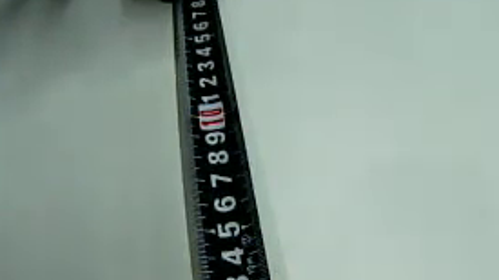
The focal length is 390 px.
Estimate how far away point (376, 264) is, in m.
0.138
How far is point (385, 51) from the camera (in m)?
0.190
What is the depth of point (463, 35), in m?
0.196
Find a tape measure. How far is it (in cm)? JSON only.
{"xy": [231, 264], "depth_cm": 12.1}
